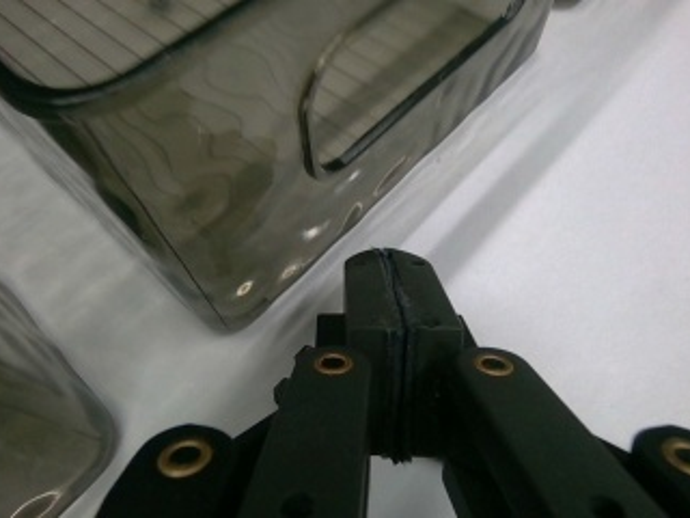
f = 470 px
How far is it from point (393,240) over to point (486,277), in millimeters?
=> 28 millimetres
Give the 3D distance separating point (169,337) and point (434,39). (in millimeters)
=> It's about 139 millimetres.
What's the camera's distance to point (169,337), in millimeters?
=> Maybe 123 millimetres.
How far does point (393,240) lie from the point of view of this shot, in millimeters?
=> The depth is 135 millimetres.
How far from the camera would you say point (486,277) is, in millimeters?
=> Looks like 129 millimetres.
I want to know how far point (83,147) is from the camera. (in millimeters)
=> It's roughly 60 millimetres from the lens.
